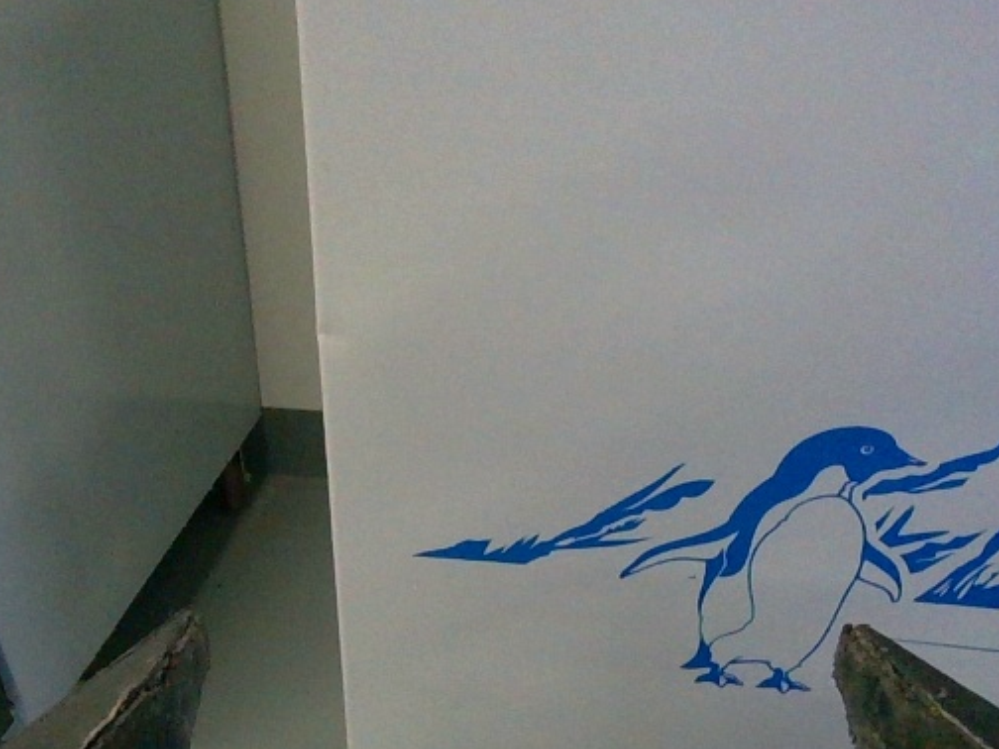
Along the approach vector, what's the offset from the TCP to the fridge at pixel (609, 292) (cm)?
18.6
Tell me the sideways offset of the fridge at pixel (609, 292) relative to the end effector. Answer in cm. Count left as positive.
-4.5
